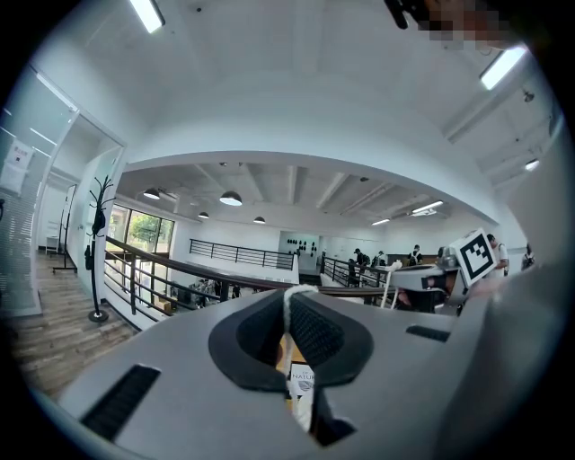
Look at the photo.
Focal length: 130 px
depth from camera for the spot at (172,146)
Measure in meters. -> 1.258m
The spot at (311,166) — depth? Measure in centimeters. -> 134.6cm
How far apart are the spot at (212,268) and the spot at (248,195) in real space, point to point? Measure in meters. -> 4.400m
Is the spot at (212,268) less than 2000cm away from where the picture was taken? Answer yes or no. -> Yes
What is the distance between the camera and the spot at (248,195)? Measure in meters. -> 6.311m
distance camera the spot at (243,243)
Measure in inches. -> 285.3in
